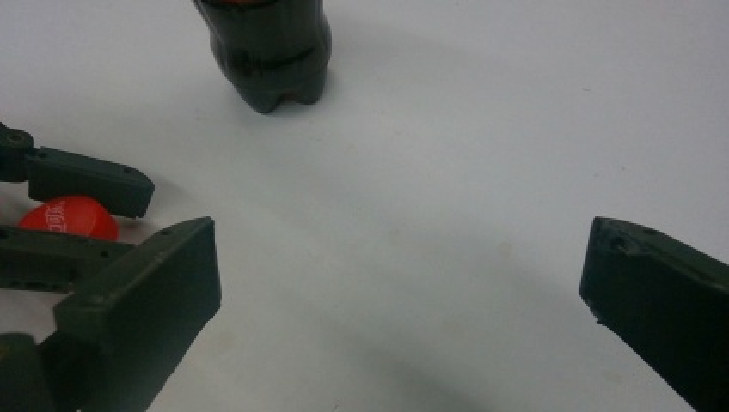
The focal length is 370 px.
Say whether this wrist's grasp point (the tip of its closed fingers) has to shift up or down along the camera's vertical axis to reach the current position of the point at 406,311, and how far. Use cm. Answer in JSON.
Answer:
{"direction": "down", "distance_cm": 3.2}

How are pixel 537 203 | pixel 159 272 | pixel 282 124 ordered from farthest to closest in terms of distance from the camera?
1. pixel 282 124
2. pixel 537 203
3. pixel 159 272

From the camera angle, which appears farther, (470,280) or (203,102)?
(203,102)

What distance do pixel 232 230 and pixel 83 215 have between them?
0.181 ft

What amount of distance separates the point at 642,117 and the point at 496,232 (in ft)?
0.365

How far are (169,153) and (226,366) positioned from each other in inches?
4.40

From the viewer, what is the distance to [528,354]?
0.135 m

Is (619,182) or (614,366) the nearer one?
(614,366)

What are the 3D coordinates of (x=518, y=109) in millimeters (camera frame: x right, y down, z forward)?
(84, -53, 200)

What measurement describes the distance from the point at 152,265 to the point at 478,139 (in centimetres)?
16.3

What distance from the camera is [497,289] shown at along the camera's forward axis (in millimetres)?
148

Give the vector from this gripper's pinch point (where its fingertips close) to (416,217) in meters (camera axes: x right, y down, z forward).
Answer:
(0.015, -0.004, 0.054)

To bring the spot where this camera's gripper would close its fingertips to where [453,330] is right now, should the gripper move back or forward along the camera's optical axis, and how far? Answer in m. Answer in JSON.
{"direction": "forward", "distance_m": 0.028}

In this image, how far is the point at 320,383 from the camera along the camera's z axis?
0.432 feet

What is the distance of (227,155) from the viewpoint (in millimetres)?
187

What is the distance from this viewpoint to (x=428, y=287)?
149 millimetres

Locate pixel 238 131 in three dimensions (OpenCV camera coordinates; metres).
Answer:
(-0.066, -0.040, 0.196)

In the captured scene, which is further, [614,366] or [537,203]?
[537,203]

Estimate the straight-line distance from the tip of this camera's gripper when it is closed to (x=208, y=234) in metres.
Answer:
0.053

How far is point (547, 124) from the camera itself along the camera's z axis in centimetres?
19.4

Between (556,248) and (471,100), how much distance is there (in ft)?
0.301

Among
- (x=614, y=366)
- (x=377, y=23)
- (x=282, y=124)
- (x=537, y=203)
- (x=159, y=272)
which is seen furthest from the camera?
(x=377, y=23)

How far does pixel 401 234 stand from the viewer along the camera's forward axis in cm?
16.2

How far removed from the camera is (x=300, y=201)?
0.172 metres

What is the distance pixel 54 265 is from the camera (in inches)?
4.68

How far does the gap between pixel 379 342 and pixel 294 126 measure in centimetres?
11.7

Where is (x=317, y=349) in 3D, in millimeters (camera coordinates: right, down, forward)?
(-17, 53, 138)
